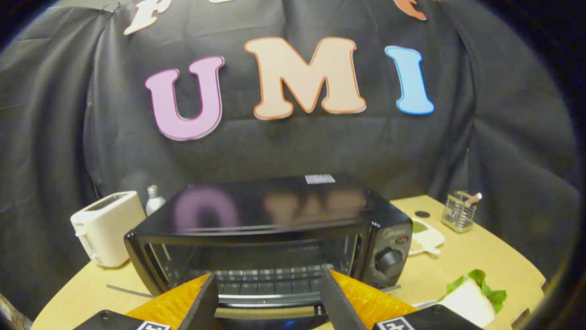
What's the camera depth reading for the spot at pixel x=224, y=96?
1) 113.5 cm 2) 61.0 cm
2
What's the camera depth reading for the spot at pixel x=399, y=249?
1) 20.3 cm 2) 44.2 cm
1
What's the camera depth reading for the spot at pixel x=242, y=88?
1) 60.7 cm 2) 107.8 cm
1
